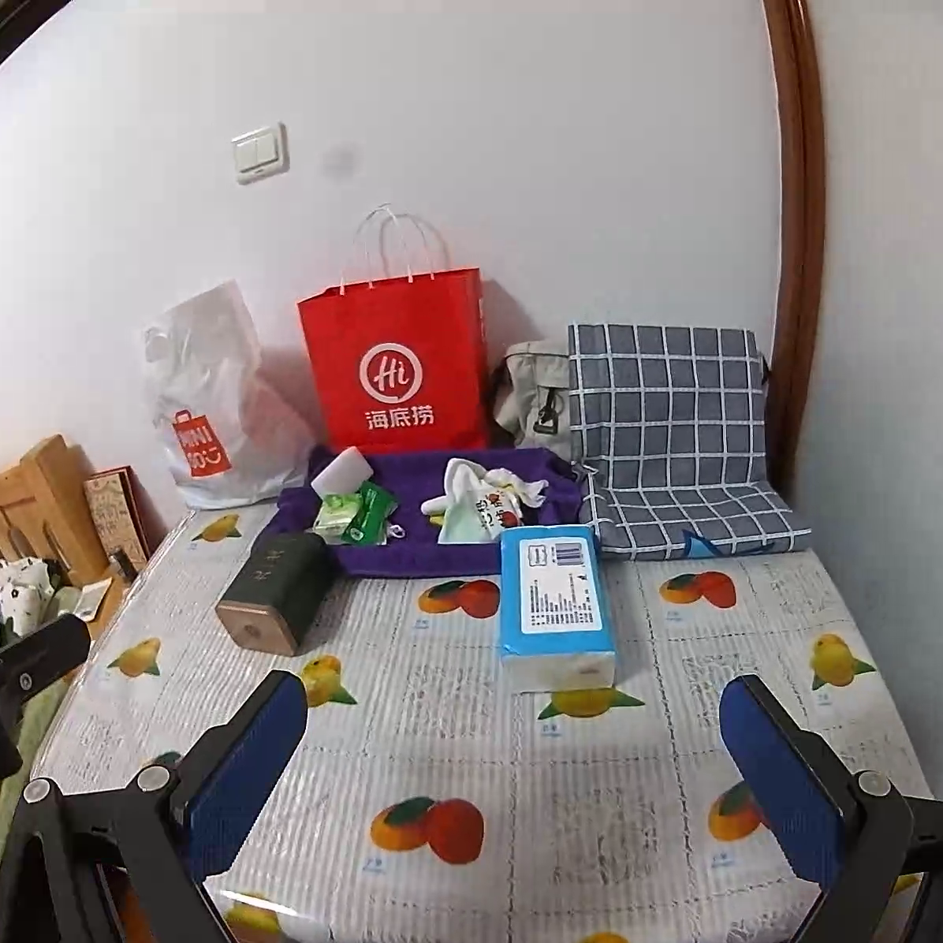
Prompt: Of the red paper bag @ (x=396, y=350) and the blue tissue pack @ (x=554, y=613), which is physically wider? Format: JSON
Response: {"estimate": "red paper bag"}

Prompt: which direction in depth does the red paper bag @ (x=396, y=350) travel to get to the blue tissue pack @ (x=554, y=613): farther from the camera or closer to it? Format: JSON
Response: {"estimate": "closer"}

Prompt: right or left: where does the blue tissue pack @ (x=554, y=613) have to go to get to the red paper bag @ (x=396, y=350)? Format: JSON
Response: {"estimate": "left"}

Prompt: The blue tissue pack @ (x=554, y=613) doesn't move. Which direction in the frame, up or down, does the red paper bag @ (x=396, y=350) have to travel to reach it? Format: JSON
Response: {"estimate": "down"}

